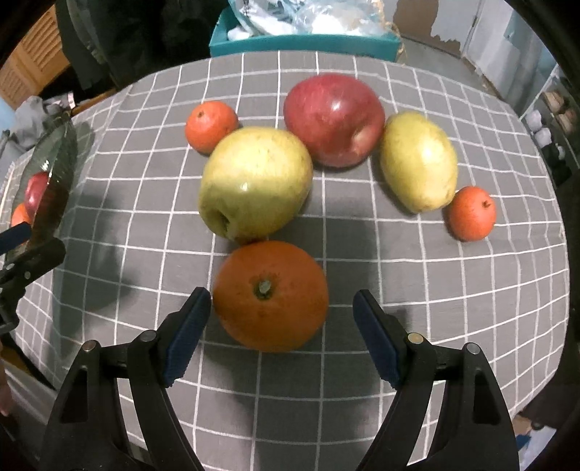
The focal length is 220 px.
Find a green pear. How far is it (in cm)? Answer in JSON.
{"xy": [256, 180], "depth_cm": 10.5}
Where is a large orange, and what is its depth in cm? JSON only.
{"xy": [270, 290], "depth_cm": 9.9}
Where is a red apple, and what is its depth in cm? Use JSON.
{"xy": [335, 113], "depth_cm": 11.8}
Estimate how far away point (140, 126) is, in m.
0.193
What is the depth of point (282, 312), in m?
0.096
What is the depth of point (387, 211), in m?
0.163
